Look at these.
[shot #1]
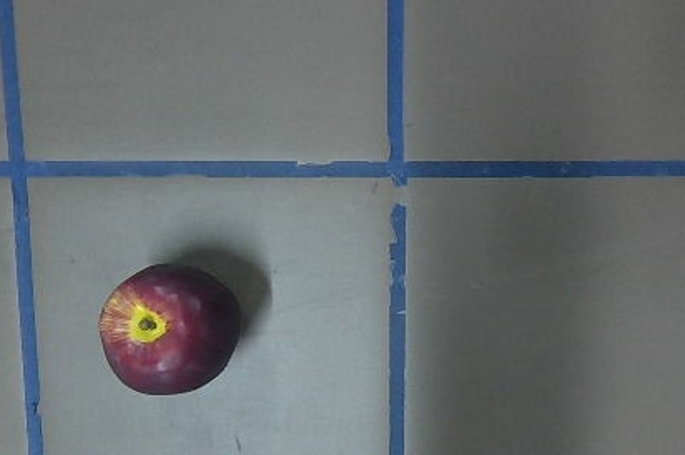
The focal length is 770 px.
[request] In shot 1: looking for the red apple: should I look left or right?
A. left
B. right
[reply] A.
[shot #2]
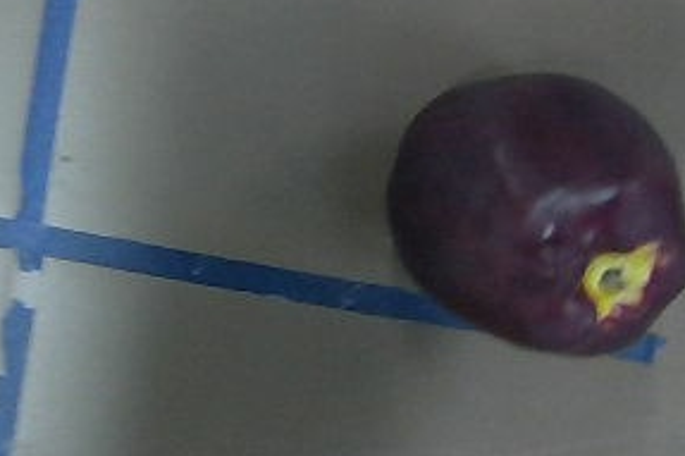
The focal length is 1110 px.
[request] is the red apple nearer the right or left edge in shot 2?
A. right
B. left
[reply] A.
